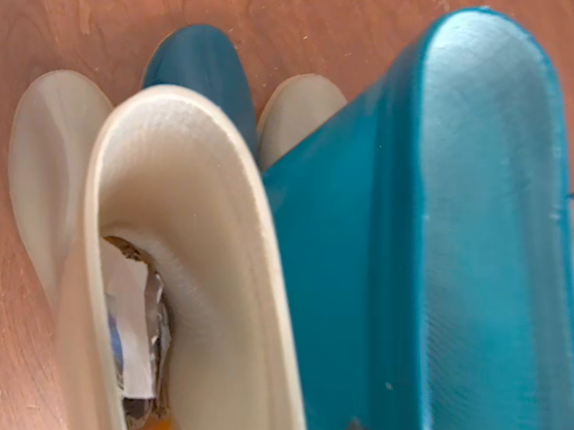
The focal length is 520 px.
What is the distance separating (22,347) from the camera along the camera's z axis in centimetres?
33.2

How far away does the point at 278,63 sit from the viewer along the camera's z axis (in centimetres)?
42.2

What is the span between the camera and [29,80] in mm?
347

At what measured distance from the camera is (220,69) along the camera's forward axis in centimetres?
35.2

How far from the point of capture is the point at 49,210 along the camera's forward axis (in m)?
0.344

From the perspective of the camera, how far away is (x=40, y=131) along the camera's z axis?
34.2cm

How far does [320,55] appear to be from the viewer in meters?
0.437
